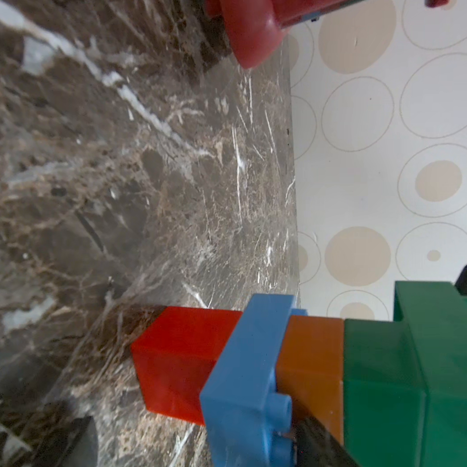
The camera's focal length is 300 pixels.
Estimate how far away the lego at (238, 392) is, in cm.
8.8
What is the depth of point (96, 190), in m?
0.106
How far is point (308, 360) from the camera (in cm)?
9.3
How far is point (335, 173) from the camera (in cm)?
52.7
